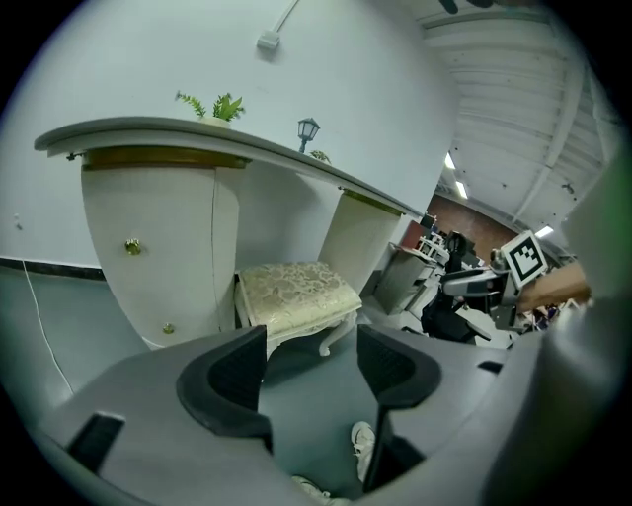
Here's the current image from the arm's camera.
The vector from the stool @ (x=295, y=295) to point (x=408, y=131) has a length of 1.419 meters.
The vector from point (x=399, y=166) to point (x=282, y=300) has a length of 1.303 meters.
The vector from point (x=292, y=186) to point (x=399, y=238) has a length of 1.374 meters.
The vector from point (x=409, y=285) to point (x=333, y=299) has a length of 1.359 meters.
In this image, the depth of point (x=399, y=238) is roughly 1.576 meters.
